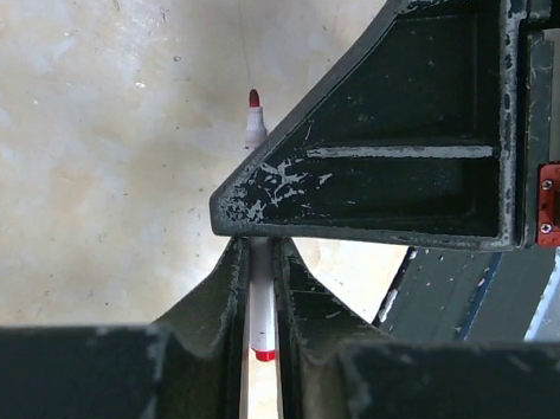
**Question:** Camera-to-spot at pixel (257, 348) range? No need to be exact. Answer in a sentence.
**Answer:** The spot at pixel (257, 348) appears at a camera distance of 0.15 m.

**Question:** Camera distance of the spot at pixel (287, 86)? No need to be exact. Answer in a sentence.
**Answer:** The spot at pixel (287, 86) appears at a camera distance of 0.21 m.

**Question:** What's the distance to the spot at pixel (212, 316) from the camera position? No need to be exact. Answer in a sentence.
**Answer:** The estimated depth of the spot at pixel (212, 316) from the camera is 0.08 m.

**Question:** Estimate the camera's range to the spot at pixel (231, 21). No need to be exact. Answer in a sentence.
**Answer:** Along the camera's viewing axis, the spot at pixel (231, 21) is 0.19 m out.

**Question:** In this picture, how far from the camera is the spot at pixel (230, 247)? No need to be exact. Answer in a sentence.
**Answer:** The spot at pixel (230, 247) appears at a camera distance of 0.13 m.

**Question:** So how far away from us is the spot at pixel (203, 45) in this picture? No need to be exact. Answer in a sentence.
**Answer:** In camera coordinates, the spot at pixel (203, 45) has a depth of 0.18 m.

